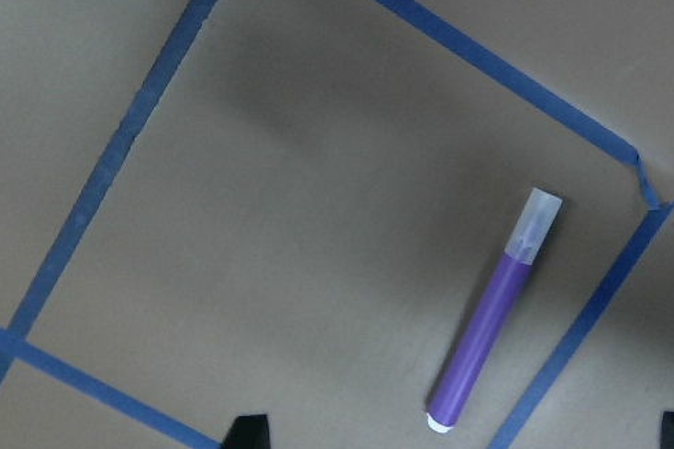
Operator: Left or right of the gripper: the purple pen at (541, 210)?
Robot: right
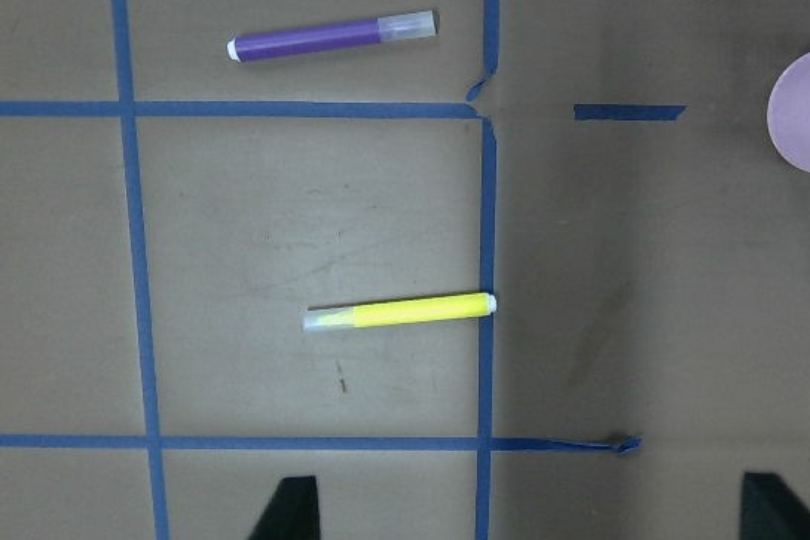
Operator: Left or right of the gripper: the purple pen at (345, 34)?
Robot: left
